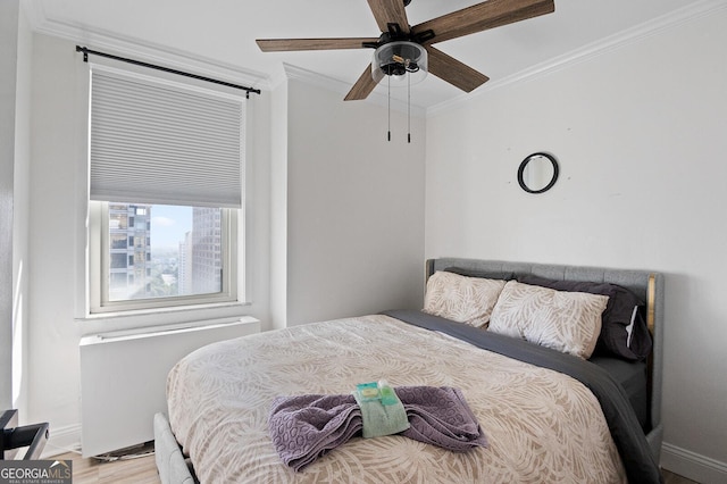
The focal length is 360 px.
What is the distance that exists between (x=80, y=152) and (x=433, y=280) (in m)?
2.60

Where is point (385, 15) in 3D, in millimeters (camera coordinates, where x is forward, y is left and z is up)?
(1504, -92, 944)

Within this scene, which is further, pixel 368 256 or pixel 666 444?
pixel 368 256

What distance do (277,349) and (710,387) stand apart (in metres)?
2.37

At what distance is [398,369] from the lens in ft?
5.51

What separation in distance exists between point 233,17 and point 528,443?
2.59m

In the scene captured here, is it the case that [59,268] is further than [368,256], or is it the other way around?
[368,256]

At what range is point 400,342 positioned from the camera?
6.86 feet

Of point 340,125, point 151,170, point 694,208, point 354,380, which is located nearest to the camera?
point 354,380

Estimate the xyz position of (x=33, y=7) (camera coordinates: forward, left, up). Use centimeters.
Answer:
(200, 183, 130)

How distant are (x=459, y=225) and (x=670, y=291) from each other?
1.56m

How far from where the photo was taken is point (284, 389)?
1.46 metres

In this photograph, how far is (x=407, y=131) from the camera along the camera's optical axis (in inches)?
136

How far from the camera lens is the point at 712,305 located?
1.96 metres

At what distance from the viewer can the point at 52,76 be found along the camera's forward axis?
2199 millimetres

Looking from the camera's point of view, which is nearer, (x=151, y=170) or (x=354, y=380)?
(x=354, y=380)

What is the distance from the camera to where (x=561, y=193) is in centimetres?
258

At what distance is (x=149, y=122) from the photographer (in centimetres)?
255

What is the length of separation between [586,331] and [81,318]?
9.84ft

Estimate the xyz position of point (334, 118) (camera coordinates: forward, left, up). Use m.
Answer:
(3.03, 0.24, 1.03)

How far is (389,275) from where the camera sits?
3377 millimetres

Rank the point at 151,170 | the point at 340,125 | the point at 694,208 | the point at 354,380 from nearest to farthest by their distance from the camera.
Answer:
the point at 354,380 → the point at 694,208 → the point at 151,170 → the point at 340,125

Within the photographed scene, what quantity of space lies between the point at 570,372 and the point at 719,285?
3.58ft
